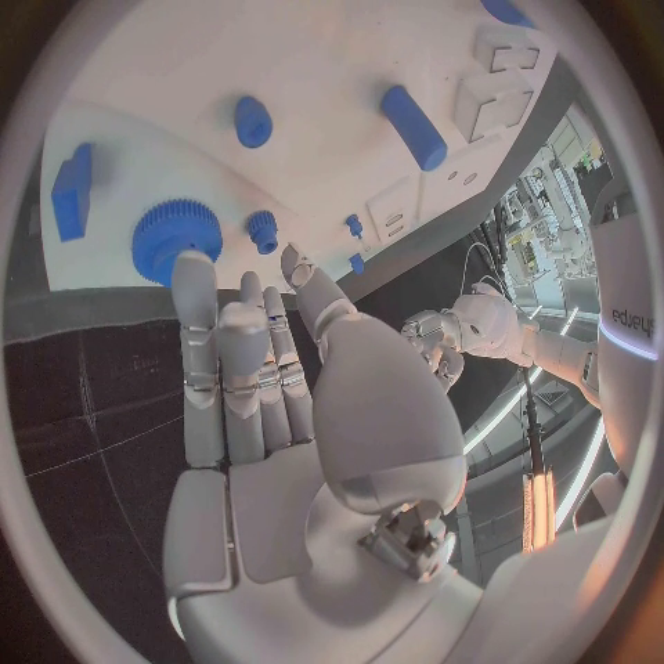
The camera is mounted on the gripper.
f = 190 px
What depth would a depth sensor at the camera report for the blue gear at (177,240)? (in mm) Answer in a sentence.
The estimated depth of the blue gear at (177,240) from the camera is 87 mm.
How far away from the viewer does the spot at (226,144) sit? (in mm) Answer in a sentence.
The distance between the lens and the spot at (226,144) is 57 mm.
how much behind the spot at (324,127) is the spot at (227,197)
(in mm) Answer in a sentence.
Along the optical axis, the spot at (227,197) lies beyond the spot at (324,127) by 22 mm.
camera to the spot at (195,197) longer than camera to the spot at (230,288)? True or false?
False
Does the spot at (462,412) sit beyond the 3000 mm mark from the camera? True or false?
False
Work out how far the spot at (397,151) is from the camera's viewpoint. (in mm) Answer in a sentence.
The range from the camera to the spot at (397,151) is 110 mm.
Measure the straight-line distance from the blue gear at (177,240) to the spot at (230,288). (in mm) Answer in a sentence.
The Euclidean distance from the blue gear at (177,240) to the spot at (230,288) measures 108 mm.
